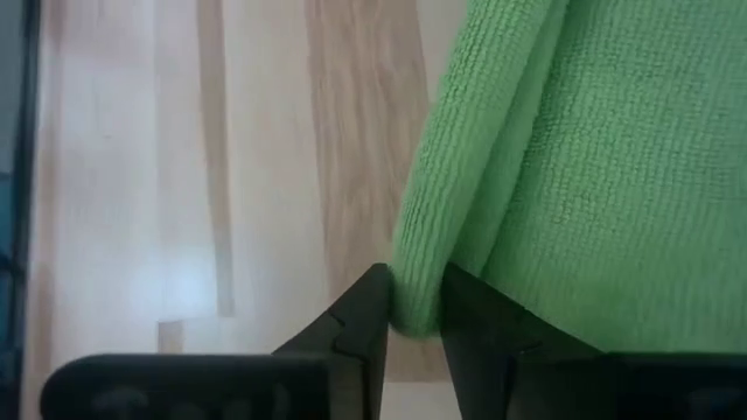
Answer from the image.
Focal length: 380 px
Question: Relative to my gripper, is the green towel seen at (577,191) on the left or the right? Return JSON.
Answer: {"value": "right"}

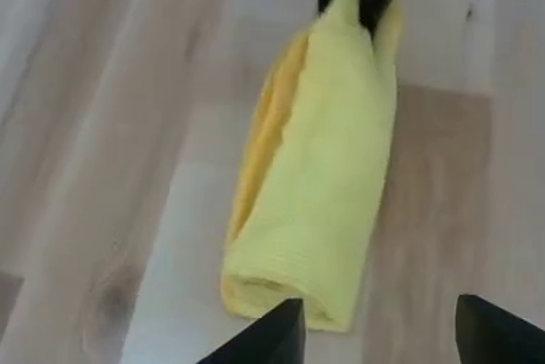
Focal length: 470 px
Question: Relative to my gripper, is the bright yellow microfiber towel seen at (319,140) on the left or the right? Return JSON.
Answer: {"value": "left"}

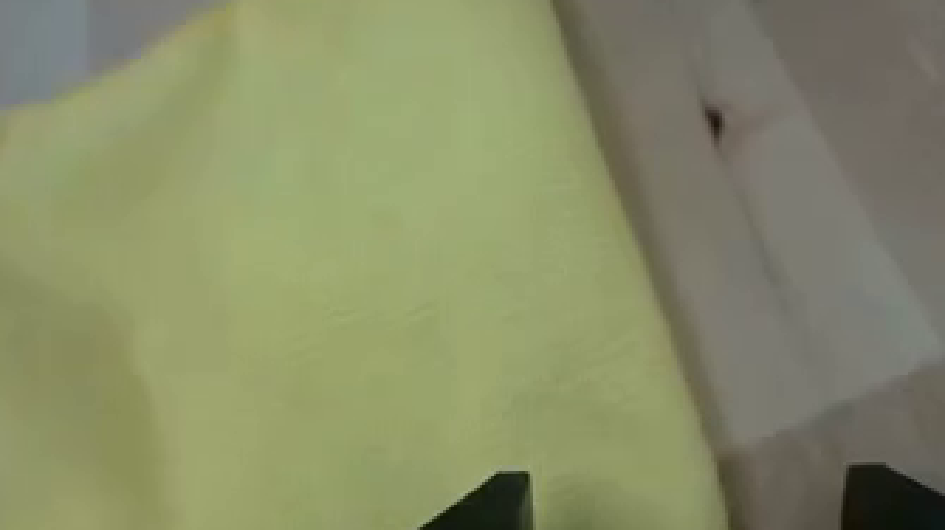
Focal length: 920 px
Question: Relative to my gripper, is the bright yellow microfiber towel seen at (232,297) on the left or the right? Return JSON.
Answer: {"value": "left"}

